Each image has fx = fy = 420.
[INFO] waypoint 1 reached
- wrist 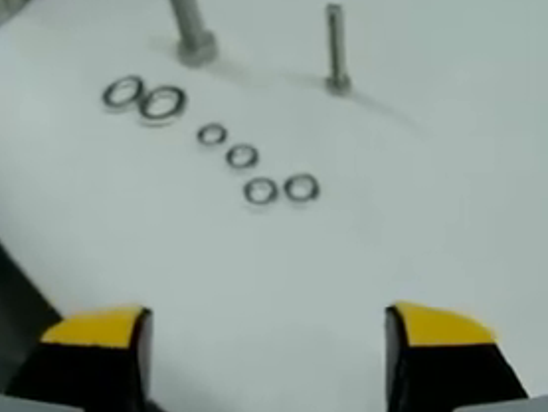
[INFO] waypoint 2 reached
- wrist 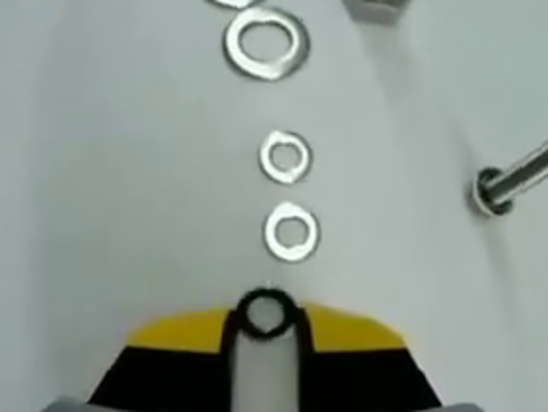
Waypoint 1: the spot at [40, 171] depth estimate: 0.25 m
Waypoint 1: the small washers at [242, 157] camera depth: 0.24 m
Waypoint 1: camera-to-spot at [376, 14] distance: 0.30 m
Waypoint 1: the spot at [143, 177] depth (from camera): 0.24 m
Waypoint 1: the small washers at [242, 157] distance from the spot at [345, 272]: 0.09 m
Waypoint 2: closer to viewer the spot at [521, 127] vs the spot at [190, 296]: the spot at [190, 296]
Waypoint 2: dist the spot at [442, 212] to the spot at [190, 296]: 0.09 m
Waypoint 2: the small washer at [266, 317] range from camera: 0.13 m
